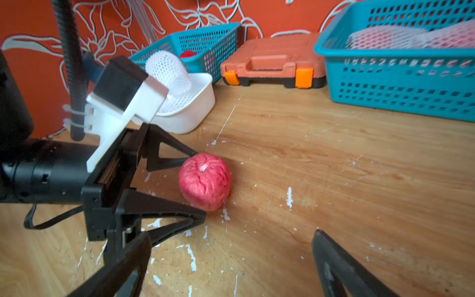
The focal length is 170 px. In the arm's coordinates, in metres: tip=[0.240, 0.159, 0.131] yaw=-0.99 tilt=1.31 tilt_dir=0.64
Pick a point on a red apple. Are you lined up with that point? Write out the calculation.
Red apple: at (205, 174)
Where the gripper would land if it went straight down: (257, 286)
Gap right in the picture ≈ -0.049 m
Gap up in the picture ≈ 0.097 m
Picture right, in the arm's axes = (cos(yaw), sin(yaw)) = (cos(-0.99), sin(-0.99)) = (0.549, -0.836)
Picture up, in the arm's axes = (-sin(yaw), cos(yaw)) = (0.836, 0.549)
Move = gap right × picture right + gap up × picture up = -0.049 × (0.549, -0.836) + 0.097 × (0.836, 0.549) = (0.054, 0.094) m
New position = tip + move = (0.240, 0.159) + (0.054, 0.094) = (0.294, 0.253) m
Distance to move = √(0.054² + 0.094²) = 0.108 m
Lined up (within 0.02 m)? 0.108 ≥ 0.02, so no
